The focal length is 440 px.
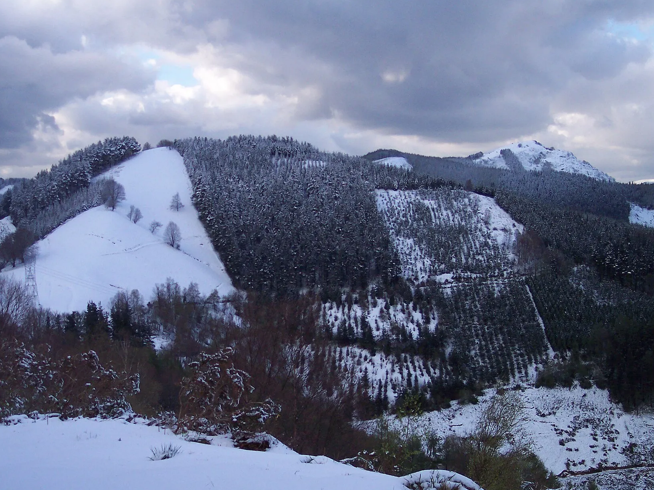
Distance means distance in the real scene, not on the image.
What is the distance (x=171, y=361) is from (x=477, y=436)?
20.0 meters

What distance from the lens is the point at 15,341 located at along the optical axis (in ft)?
33.8

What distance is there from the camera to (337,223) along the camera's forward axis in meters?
75.2

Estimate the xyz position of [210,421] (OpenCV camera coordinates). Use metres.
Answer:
(-1.94, 2.94, 7.60)

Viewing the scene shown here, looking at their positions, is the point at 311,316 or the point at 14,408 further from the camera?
the point at 311,316

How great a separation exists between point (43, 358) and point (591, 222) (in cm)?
8010

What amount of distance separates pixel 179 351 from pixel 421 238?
52.5 metres

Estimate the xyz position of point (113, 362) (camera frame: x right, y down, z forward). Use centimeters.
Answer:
(-745, 408, 1576)

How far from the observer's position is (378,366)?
41.9 metres

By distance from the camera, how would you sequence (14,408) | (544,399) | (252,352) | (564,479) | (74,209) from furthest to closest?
(74,209) > (544,399) > (564,479) > (252,352) > (14,408)

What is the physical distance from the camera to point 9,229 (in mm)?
72173

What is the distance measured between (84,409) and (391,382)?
33.4m

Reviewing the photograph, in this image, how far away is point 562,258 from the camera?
59.2 metres

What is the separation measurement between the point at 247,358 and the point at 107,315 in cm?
3501

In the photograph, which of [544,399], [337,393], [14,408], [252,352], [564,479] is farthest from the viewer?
[544,399]

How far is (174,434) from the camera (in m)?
6.86

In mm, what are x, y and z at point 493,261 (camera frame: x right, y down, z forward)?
(24269, 2337, 64713)

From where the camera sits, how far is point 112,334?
38.3 m

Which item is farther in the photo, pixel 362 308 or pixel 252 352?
pixel 362 308

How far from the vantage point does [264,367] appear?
15.0 m

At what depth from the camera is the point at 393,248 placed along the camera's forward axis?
70.9 metres

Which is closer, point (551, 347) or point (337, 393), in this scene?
point (337, 393)

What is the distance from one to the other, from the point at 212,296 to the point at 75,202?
126 ft
